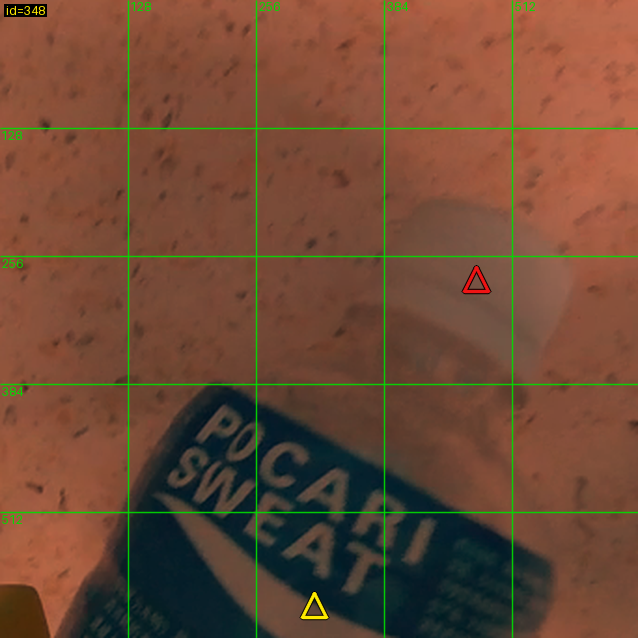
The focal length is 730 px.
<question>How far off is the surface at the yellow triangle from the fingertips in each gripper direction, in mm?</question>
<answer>left: 4, then up: 11, then back: 7</answer>
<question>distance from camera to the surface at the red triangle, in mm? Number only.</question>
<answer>106</answer>
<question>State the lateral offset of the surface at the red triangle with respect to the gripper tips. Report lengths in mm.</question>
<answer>right: 18</answer>
